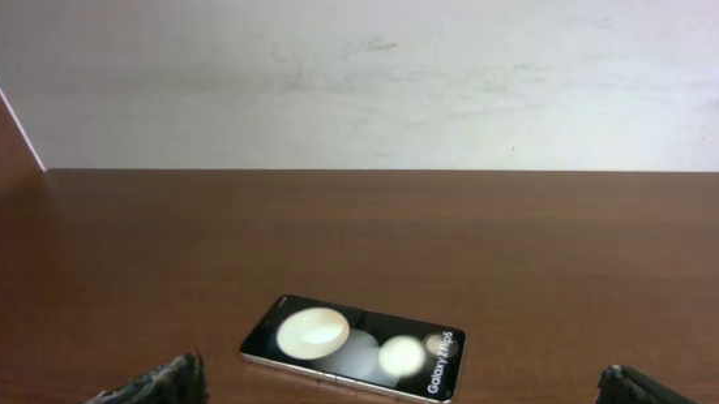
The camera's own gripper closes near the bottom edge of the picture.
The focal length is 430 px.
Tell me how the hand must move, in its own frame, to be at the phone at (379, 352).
2.4 cm to the left, 14.6 cm down, 17.5 cm forward
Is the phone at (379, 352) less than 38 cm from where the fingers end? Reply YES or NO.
YES
